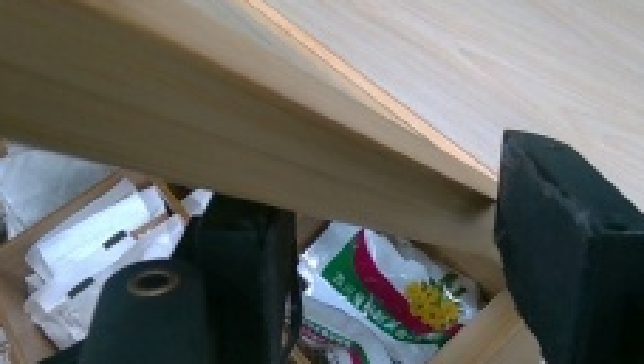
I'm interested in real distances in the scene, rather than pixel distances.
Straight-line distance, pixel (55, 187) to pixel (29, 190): 0.010 m.
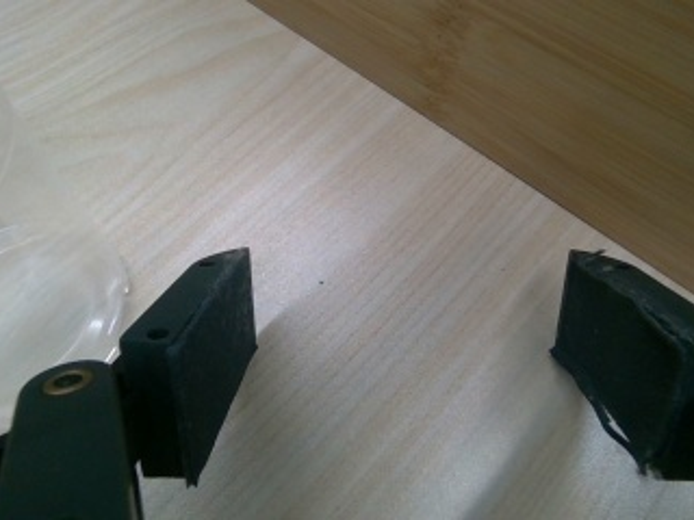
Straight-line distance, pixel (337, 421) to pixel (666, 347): 0.061 m.
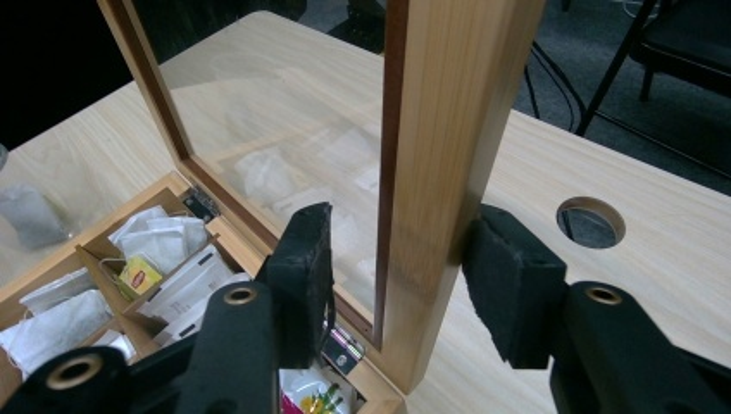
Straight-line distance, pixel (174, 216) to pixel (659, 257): 0.359 m.
